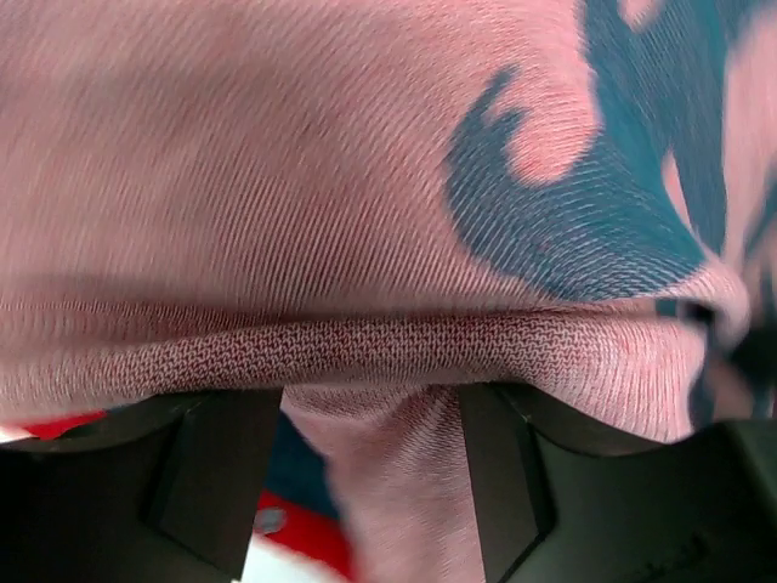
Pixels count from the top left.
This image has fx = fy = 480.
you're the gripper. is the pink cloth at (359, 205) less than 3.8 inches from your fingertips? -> yes
